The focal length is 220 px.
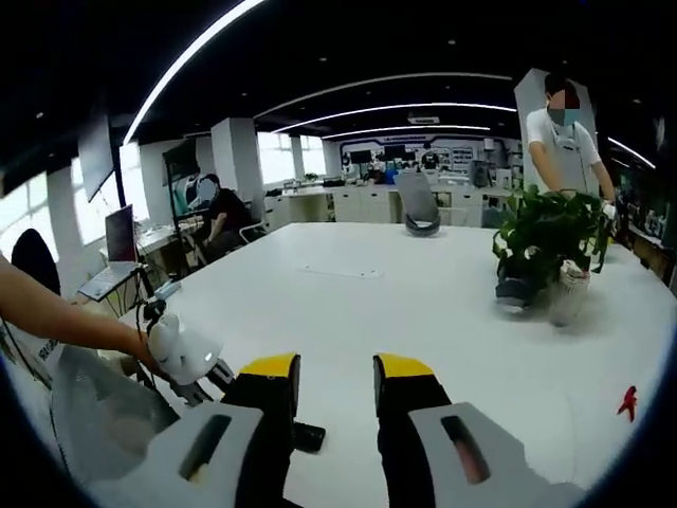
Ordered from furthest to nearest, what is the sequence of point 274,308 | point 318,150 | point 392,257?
point 318,150
point 392,257
point 274,308

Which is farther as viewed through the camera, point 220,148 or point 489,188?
point 220,148

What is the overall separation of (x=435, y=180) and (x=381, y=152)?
1.903 meters

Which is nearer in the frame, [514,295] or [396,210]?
[514,295]

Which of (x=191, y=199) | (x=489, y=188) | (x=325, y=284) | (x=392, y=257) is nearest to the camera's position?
(x=325, y=284)

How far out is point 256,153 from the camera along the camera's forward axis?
2.995m

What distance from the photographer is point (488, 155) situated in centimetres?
322.7

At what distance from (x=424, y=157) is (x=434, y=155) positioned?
0.207m

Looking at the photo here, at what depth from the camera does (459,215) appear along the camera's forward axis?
6.287ft

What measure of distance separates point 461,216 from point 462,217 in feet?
0.052

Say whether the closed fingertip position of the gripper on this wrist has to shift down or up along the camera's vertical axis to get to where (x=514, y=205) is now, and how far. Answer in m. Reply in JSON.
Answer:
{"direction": "up", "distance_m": 0.191}

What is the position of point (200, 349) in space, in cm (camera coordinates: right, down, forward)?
(-14.2, 9.8, 18.6)

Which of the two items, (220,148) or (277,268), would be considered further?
(220,148)

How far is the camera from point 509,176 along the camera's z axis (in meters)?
1.828

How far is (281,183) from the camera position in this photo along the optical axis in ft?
13.096

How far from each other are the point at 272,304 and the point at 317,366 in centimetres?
25.4

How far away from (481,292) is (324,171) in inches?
177.61

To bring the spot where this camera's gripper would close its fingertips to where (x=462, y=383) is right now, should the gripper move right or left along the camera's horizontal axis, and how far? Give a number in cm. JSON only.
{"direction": "right", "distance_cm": 19.2}

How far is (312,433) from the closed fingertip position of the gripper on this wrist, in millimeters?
206

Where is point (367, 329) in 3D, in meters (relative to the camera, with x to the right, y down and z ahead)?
(0.063, 0.152, 0.441)

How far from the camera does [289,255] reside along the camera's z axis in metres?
0.883

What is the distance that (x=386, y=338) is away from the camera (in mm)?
411

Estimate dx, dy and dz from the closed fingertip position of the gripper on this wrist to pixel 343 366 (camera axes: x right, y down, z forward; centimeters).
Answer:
(0.0, 13.9, 23.0)

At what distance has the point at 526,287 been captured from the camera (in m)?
0.364

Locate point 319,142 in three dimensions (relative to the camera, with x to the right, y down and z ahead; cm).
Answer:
(-36.8, -246.3, 441.1)

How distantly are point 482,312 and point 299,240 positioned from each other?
82.2cm

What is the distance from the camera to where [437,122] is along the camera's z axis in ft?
10.513
